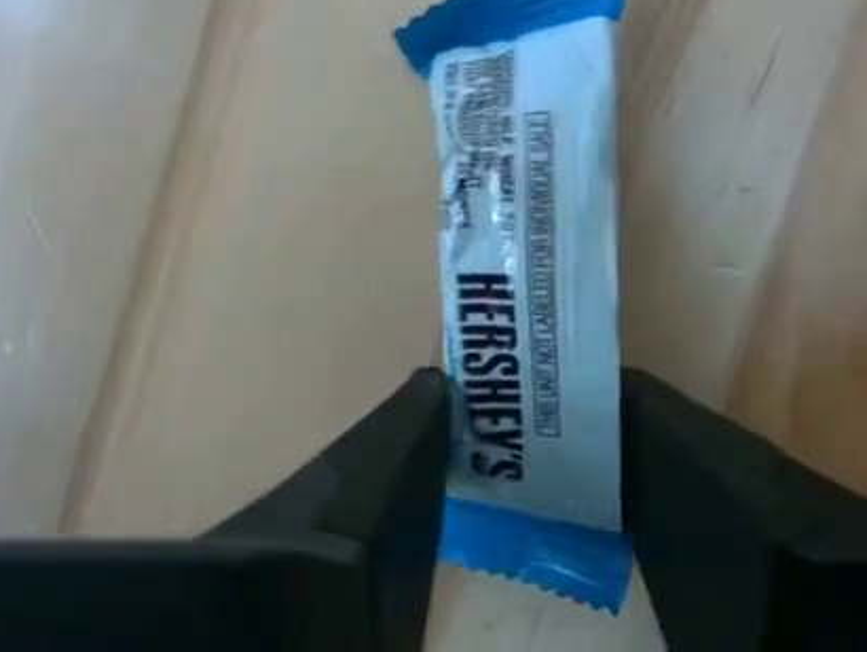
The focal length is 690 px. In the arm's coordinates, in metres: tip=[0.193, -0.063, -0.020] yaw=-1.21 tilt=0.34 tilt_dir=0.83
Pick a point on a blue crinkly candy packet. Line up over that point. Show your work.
Blue crinkly candy packet: at (508, 47)
Going straight down, the gripper lands at: (532, 396)
Gap right in the picture ≈ -0.002 m
Gap up in the picture ≈ 0.050 m
Picture right, in the arm's axes = (cos(yaw), sin(yaw)) = (cos(-1.21), sin(-1.21)) = (0.353, -0.936)
Picture up, in the arm's axes = (-sin(yaw), cos(yaw)) = (0.936, 0.353)
Move = gap right · picture right + gap up · picture up = -0.002 · (0.353, -0.936) + 0.050 · (0.936, 0.353) = (0.046, 0.020) m
Goal = tip + move = (0.193, -0.063) + (0.046, 0.020) = (0.239, -0.043) m
Distance to move = √(0.046² + 0.020²) = 0.050 m
Lined up before the move (within 0.02 m)? 0.050 ≥ 0.02, so no
